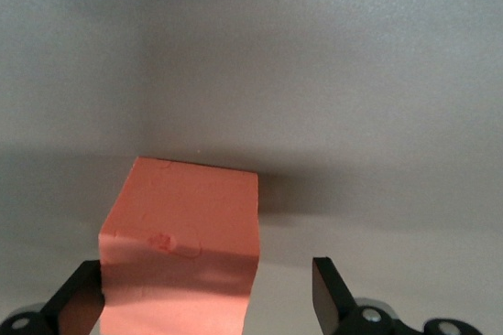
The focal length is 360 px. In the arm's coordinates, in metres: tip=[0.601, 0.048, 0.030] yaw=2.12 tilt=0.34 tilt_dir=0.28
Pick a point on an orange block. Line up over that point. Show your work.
Orange block: at (181, 256)
Going straight down, the gripper lands at: (208, 264)
Gap right in the image ≈ -0.007 m
Gap up in the image ≈ 0.025 m
Image right, in the arm's axes = (cos(yaw), sin(yaw)) = (cos(2.12), sin(2.12)) = (-0.522, 0.853)
Image up, in the arm's axes = (-sin(yaw), cos(yaw)) = (-0.853, -0.522)
Move = gap right × image right + gap up × image up = -0.007 × (-0.522, 0.853) + 0.025 × (-0.853, -0.522) = (-0.018, -0.019) m
Target = tip + move = (0.601, 0.048) + (-0.018, -0.019) = (0.583, 0.029) m
Distance to move = √((-0.018)² + (-0.019)²) = 0.026 m
Lined up to begin with (within 0.02 m)? 0.026 ≥ 0.02, so no
